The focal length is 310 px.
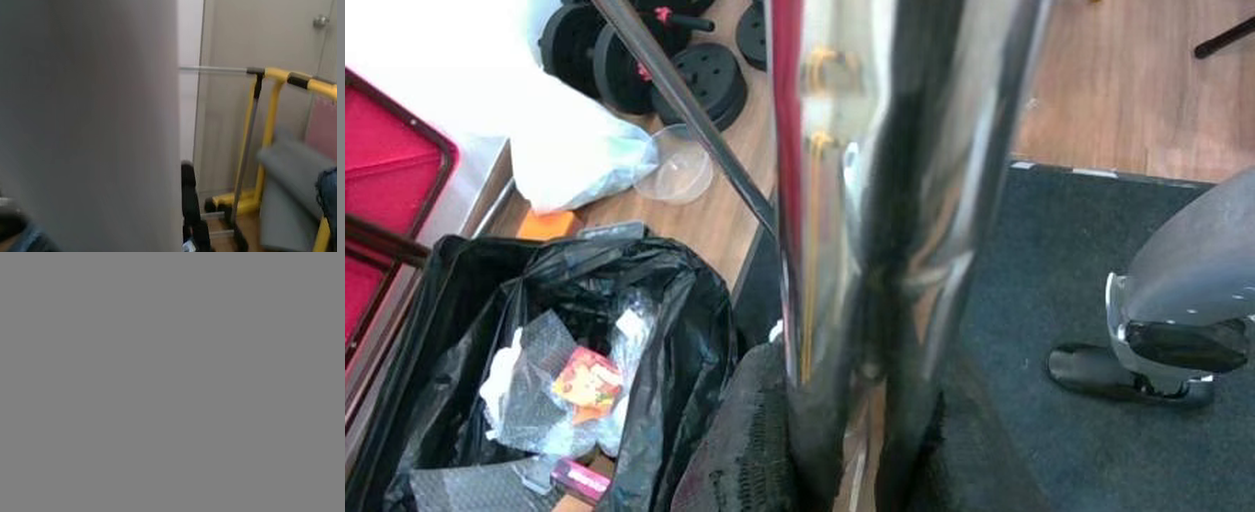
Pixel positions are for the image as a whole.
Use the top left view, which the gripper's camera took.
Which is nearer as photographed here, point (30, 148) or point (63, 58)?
point (30, 148)

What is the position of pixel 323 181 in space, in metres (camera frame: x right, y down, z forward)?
(0.044, 0.016, 0.086)

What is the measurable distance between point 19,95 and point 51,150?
0.106ft

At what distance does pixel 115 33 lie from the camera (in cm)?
7.2

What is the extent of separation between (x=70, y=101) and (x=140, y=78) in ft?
0.06

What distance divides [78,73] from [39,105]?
0.040 ft

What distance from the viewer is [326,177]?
0.283ft

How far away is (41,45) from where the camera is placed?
0.09 metres

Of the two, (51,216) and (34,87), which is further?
(34,87)

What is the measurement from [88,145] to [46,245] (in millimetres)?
21

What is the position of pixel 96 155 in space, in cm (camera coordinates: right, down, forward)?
(-1.4, 0.6, 6.4)

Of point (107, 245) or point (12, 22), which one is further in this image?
point (12, 22)

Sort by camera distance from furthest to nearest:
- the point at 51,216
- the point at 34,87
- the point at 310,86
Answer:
the point at 310,86
the point at 34,87
the point at 51,216

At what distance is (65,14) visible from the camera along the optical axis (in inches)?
3.17

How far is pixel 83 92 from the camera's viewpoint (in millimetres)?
71

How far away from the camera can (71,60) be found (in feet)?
0.27

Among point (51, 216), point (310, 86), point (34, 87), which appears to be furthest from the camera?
point (310, 86)

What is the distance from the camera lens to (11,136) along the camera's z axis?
65mm

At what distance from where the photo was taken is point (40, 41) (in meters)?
0.09

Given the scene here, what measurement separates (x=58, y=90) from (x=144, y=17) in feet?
0.10

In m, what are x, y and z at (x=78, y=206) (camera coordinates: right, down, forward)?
(-0.017, 0.016, 0.062)

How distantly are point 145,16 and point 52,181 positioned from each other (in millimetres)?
43

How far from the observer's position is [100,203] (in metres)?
0.06
